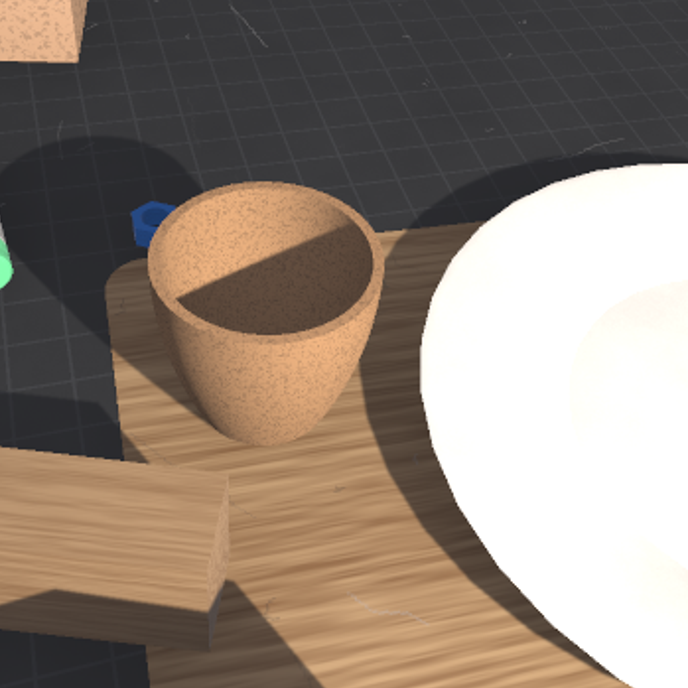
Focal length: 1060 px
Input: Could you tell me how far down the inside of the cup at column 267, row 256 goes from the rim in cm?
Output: 5.9
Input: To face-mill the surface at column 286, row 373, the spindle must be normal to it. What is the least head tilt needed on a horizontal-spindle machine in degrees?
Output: 5
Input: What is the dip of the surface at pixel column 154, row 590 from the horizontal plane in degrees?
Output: 90
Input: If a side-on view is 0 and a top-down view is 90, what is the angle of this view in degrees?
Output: 48
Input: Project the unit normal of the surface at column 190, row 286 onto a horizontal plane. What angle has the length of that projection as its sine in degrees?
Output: 80
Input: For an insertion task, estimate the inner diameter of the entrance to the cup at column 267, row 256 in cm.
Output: 6.1
